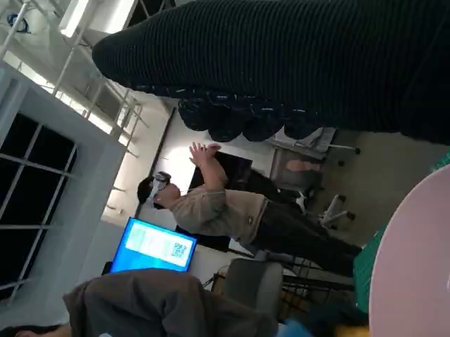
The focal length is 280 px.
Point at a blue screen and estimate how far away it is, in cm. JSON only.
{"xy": [156, 246], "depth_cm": 295.4}
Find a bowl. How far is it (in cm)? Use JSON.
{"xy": [415, 260], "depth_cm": 26.2}
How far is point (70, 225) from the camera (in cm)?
327.6
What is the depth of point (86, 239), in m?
3.314
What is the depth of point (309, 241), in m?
1.651
